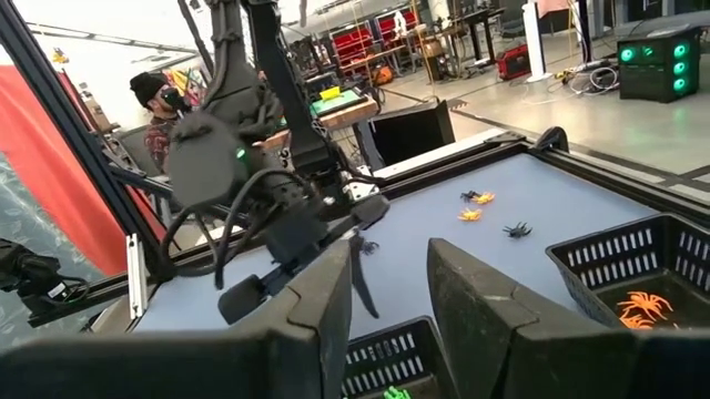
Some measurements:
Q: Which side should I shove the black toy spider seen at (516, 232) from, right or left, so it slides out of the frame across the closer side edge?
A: left
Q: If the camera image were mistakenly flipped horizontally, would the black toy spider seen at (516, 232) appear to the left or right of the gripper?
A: left
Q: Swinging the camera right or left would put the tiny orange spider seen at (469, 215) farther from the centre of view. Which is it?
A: left
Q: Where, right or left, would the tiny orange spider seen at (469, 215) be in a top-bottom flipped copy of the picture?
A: right
